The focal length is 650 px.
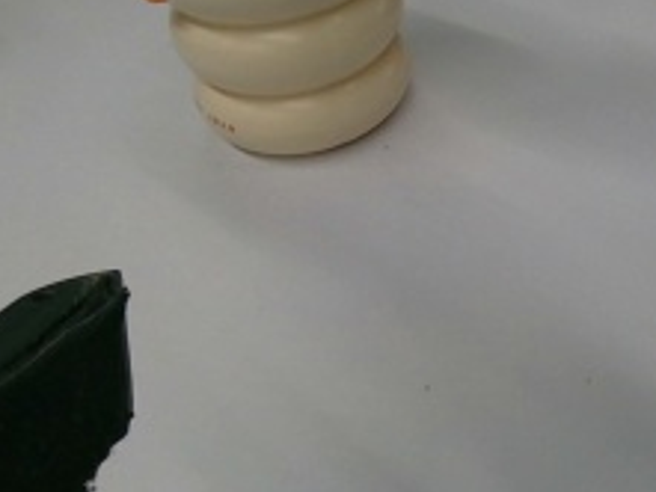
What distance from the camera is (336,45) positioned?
0.253 m

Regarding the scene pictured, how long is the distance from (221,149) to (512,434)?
0.625ft

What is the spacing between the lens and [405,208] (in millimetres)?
262

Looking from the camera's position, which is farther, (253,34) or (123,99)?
(123,99)

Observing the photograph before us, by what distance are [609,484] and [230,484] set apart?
111mm

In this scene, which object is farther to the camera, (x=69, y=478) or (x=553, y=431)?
(x=553, y=431)

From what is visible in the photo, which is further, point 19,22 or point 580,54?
point 19,22

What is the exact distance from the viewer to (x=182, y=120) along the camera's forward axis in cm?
33.4

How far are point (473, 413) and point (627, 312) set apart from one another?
0.212 ft

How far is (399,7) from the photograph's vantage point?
269mm

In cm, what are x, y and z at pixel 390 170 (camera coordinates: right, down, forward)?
(2.8, -3.3, 28.0)

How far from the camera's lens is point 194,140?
0.320 m

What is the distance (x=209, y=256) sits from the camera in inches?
10.43

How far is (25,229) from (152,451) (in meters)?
0.139

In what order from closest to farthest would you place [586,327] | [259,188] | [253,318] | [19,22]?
1. [586,327]
2. [253,318]
3. [259,188]
4. [19,22]

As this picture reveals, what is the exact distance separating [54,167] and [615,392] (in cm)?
27.2

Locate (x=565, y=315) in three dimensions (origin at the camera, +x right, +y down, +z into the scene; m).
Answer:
(0.081, 0.024, 0.214)

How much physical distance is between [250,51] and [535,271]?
5.35 inches

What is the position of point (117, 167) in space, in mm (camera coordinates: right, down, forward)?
(-100, -38, 316)

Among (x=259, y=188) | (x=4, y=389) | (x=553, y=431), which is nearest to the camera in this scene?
(x=4, y=389)

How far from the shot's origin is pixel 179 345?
0.237 m

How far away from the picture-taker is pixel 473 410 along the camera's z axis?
198 millimetres

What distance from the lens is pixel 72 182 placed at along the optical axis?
31.5 cm
